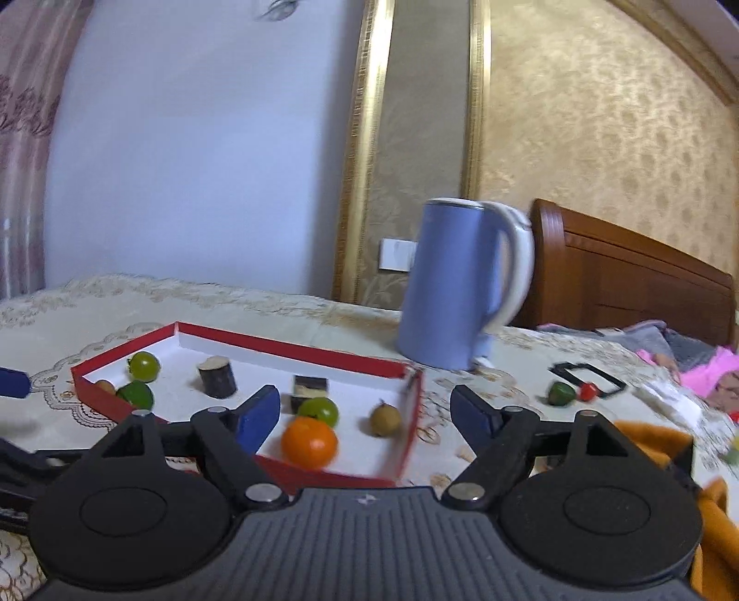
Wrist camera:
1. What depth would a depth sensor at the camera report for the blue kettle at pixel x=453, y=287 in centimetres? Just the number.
43.9
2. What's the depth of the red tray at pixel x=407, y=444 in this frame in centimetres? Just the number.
24.3
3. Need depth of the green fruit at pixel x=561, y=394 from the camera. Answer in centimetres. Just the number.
35.4
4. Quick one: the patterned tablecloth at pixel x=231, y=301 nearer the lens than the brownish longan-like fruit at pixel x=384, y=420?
nope
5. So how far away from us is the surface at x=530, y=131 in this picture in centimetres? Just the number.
98.0
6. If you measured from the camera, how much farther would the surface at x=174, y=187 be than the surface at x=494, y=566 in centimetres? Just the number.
91.4
